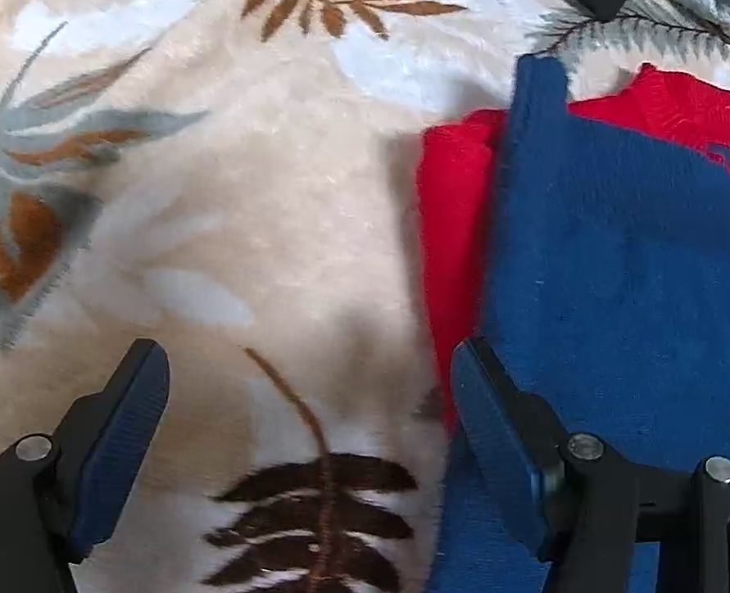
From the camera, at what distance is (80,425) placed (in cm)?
7.8

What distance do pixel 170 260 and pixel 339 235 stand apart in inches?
2.25

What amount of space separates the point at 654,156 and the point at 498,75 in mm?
81

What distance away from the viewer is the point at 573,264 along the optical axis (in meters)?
0.153

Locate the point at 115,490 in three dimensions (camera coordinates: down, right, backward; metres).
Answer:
(0.037, -0.043, -0.078)

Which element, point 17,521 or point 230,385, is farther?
point 230,385

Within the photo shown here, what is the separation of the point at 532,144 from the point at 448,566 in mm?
128

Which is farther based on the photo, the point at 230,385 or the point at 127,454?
the point at 230,385

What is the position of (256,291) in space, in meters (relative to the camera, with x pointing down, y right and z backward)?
(-0.001, -0.033, -0.155)

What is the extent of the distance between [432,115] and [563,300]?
0.095 meters

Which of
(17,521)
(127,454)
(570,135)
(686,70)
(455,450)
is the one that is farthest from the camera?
(686,70)

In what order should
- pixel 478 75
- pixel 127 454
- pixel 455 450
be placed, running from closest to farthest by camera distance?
pixel 127 454
pixel 455 450
pixel 478 75

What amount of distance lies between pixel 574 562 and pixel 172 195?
14.9cm

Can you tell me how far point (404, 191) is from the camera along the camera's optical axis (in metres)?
0.181

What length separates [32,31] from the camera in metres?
0.169

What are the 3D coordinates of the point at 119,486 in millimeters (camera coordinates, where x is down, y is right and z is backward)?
(36, -43, -80)

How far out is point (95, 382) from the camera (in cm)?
12.2

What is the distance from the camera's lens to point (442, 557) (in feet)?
0.394

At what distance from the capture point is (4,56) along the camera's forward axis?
0.533 feet

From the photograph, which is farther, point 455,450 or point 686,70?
point 686,70

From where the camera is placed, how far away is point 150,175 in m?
0.154

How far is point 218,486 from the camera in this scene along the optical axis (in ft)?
0.435

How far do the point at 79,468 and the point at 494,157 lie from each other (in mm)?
145
